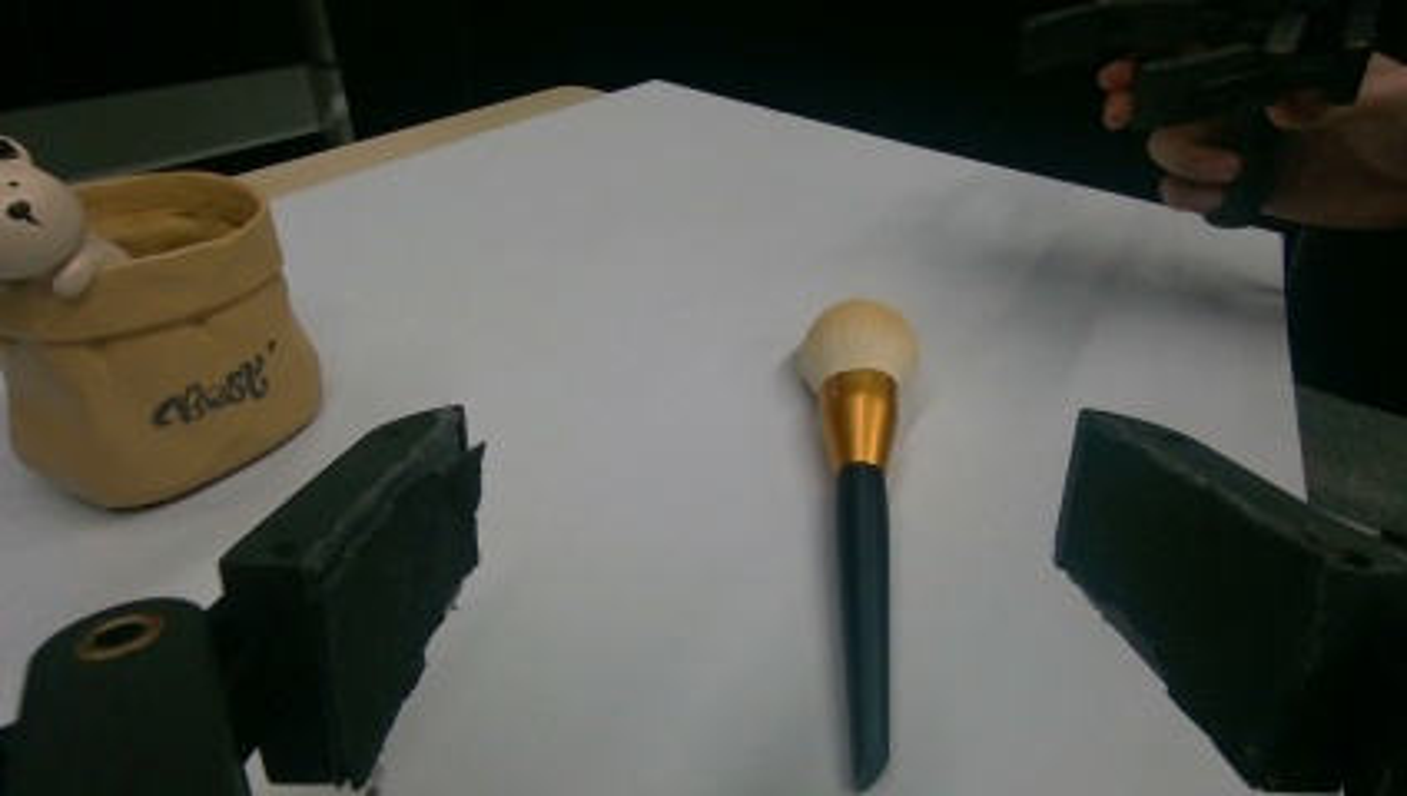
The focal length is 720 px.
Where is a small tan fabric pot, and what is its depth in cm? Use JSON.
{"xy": [154, 333], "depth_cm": 19.6}
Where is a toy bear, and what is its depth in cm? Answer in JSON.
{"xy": [38, 210], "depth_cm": 16.6}
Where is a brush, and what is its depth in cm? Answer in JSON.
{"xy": [861, 499], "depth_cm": 22.7}
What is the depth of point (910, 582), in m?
0.227
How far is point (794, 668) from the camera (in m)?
0.200
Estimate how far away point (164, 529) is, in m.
0.217
